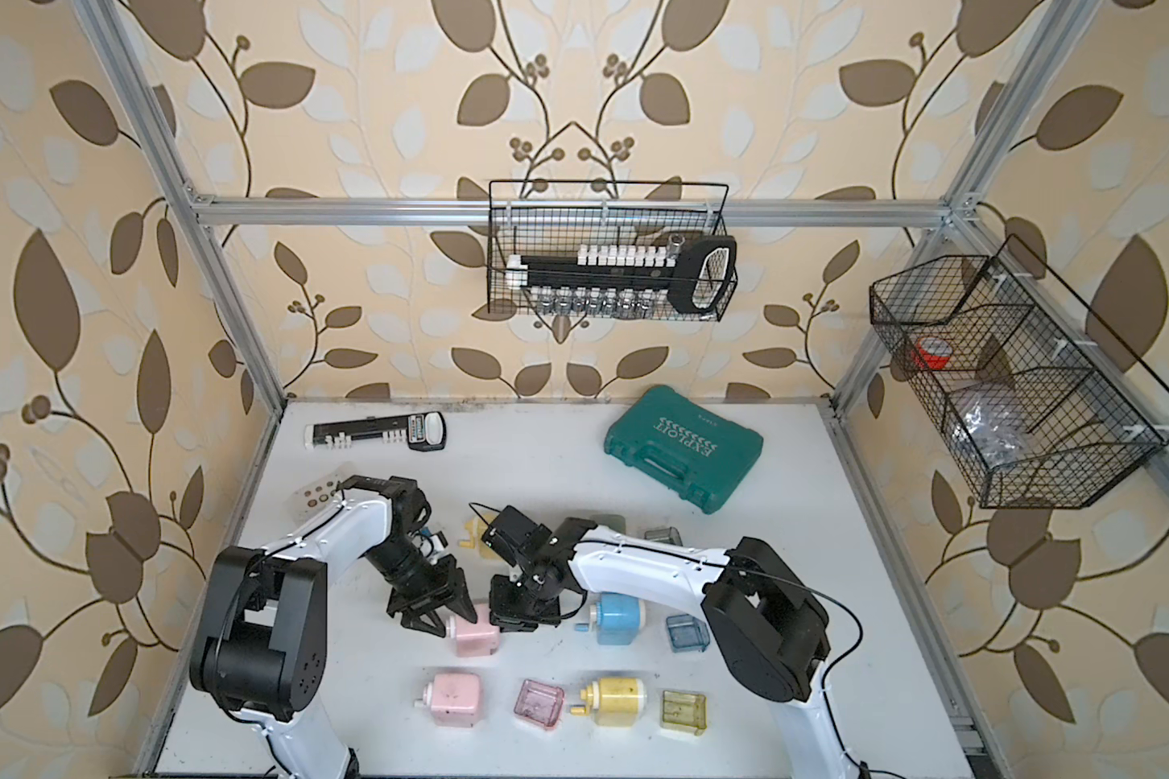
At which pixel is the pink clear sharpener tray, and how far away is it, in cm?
(534, 701), 85.4 cm
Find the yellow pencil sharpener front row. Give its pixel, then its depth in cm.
(614, 701), 77.6 cm
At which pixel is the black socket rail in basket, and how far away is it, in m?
(696, 274), 0.855 m
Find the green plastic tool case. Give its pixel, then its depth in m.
(704, 454), 1.072 m
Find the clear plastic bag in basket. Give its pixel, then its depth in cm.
(992, 426), 71.2 cm
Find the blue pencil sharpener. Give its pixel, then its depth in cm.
(620, 618), 84.8 cm
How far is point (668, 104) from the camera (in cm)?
82.5
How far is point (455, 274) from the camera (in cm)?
102.8
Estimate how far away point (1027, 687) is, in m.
0.818
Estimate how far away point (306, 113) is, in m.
0.842
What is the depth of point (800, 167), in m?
0.893
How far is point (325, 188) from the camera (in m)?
0.921
